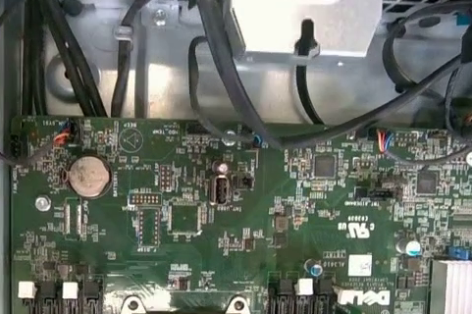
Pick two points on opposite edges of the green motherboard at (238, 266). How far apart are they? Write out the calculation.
Real span ≈ 22.9 cm
Opposite edges: (12, 266), (430, 266)
Span in the image = 430 - 12 = 418 px
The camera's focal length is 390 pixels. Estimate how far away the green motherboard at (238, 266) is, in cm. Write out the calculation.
Depth = focal length * real span / span in the image = 390 * 22.9 / 418 = 21.4 cm
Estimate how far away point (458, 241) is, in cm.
21.7
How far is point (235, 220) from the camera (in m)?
0.21
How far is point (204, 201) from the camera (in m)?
0.21
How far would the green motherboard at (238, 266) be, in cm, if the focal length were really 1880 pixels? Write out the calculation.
Depth = focal length * real span / span in the image = 1880 * 22.9 / 418 = 103.0 cm
